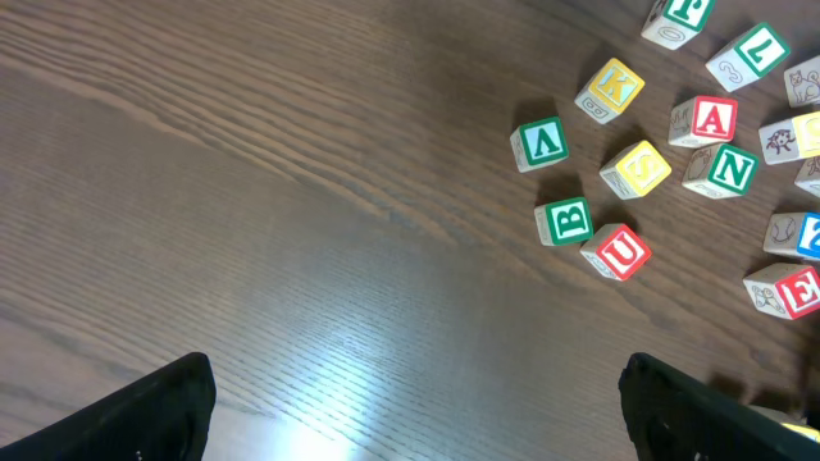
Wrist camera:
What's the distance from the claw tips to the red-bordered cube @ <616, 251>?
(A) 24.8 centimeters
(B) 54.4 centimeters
(A) 24.8 centimeters
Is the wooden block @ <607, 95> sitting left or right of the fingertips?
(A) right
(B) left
(A) right
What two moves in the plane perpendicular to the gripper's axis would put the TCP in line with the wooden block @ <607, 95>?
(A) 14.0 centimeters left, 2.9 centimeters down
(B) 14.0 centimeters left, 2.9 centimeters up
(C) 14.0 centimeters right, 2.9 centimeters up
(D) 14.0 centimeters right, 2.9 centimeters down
(C) 14.0 centimeters right, 2.9 centimeters up
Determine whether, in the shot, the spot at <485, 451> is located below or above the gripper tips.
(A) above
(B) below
(B) below
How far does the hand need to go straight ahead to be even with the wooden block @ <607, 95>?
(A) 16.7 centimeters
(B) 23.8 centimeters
(B) 23.8 centimeters
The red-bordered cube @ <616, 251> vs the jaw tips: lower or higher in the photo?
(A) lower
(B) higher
(B) higher
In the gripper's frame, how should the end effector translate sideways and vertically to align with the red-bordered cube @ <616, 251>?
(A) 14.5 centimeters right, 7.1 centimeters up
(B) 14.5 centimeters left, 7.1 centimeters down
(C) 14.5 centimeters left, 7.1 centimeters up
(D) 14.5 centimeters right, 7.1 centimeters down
(D) 14.5 centimeters right, 7.1 centimeters down
